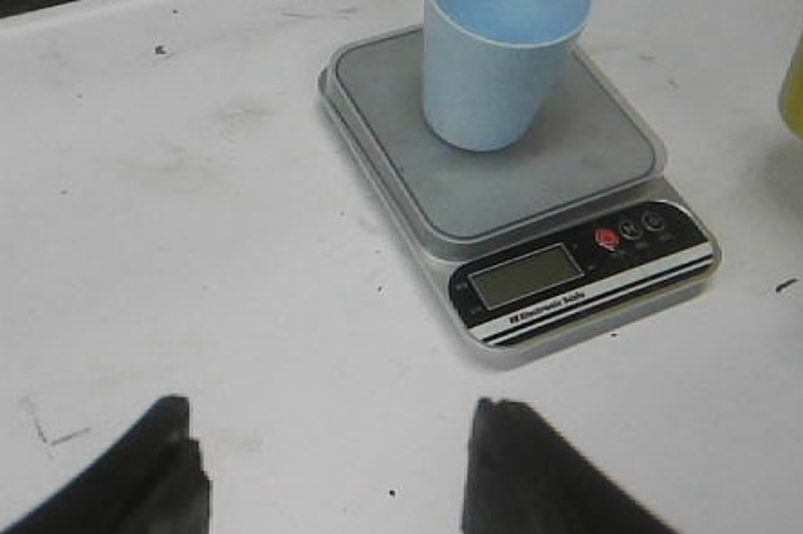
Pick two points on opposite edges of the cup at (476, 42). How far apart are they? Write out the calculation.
Physical span ≈ 6.5 cm
Edges: (425, 40), (571, 46)
Span in pixels = √((571 - 425)² + (46 - 40)²) = 146 px
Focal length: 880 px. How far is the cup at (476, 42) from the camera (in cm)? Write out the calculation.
Distance from the camera = focal length × physical span / span in pixels = 880 × 6.5 / 146 = 39.2 cm
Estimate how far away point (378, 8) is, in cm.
56.9
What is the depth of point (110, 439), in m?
0.392
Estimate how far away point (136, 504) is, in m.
0.091
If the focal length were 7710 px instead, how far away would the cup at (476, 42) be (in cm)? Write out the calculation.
Distance from the camera = focal length × physical span / span in pixels = 7710 × 6.5 / 146 = 343.3 cm
